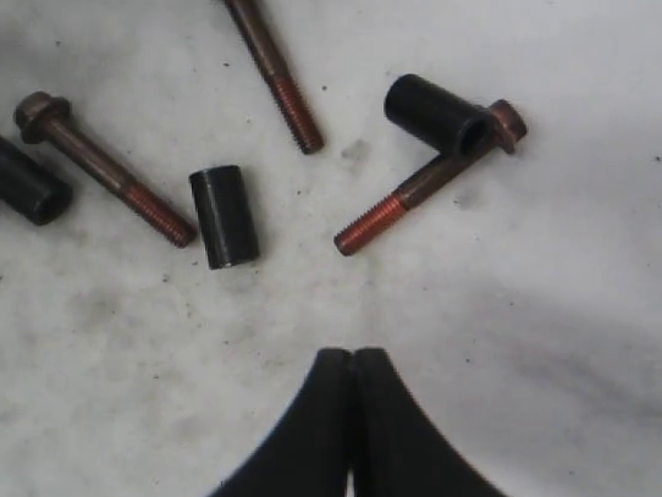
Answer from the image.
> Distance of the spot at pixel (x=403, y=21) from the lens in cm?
In camera coordinates, the spot at pixel (x=403, y=21) has a depth of 20.6 centimeters.
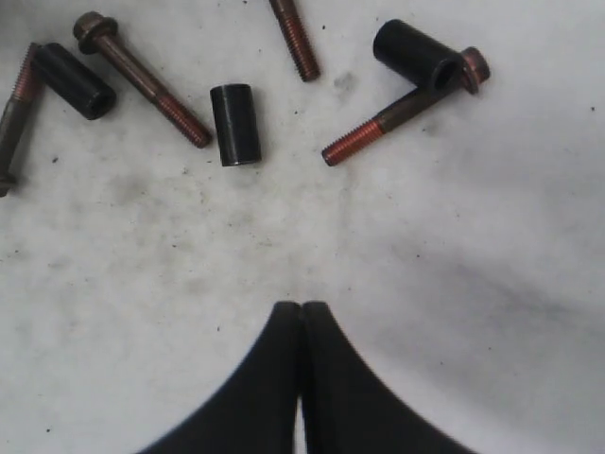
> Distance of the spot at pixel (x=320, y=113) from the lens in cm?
In camera coordinates, the spot at pixel (x=320, y=113) has a depth of 20.7 centimeters.
